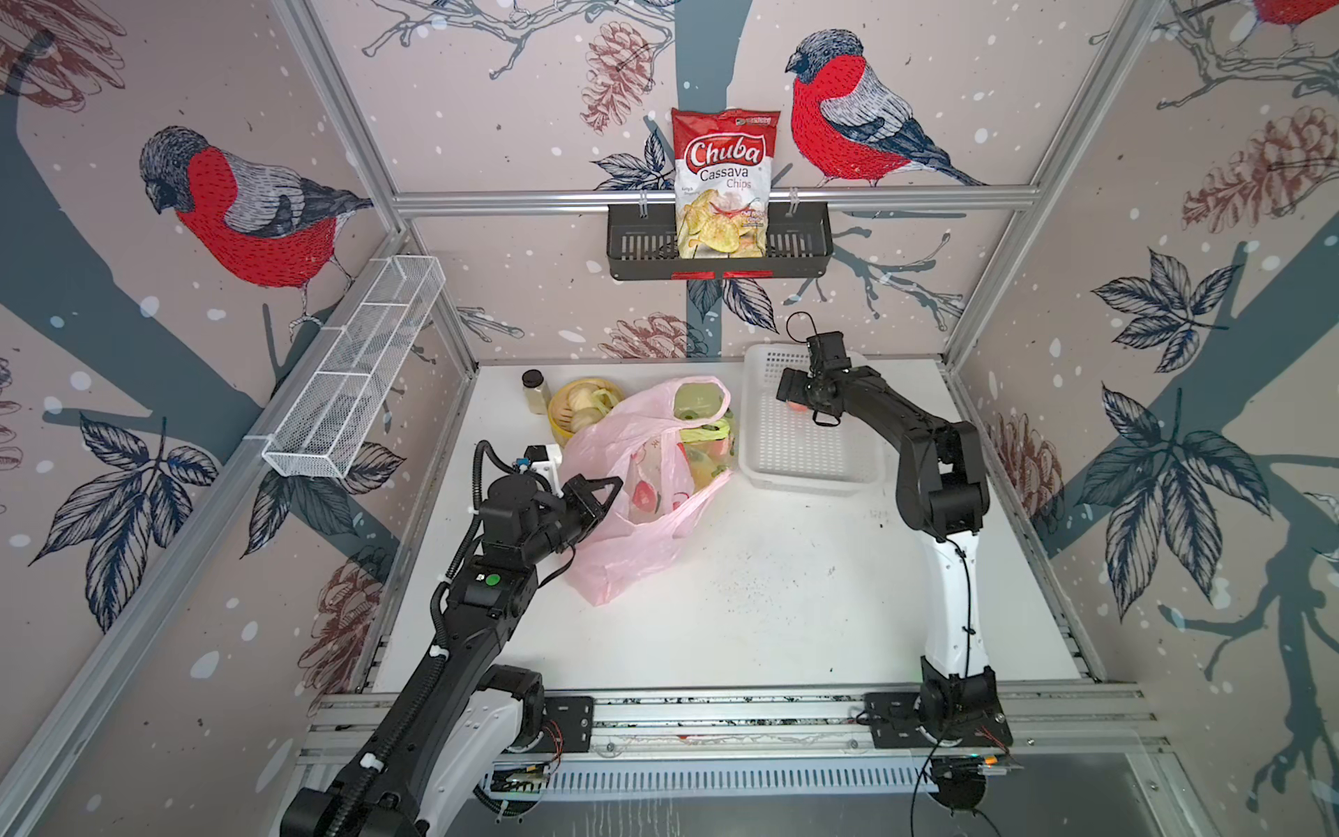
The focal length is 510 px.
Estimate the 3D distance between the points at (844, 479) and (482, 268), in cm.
87.8
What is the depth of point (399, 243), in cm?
95.6
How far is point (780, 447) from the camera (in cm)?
107.2
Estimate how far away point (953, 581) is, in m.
0.64
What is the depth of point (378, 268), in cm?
88.8
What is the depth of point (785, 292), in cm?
116.7
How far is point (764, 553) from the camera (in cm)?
91.8
